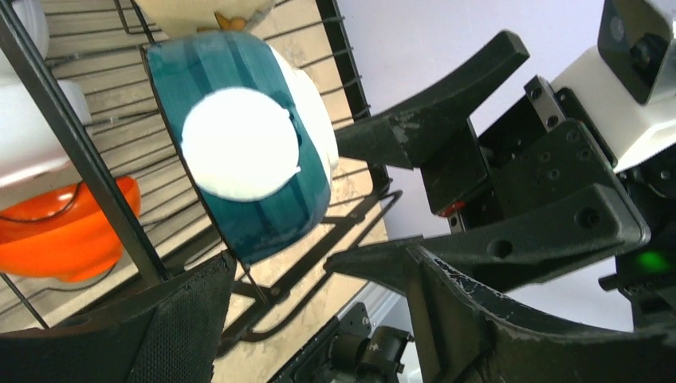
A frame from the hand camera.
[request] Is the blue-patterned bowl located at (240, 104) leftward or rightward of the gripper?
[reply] The blue-patterned bowl located at (240, 104)? left.
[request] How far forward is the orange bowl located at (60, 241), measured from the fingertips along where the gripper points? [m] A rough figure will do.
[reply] Something like 0.05 meters.
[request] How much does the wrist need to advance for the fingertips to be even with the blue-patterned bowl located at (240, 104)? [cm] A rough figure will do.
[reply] 4 centimeters or so.
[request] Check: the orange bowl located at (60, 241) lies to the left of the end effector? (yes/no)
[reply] yes
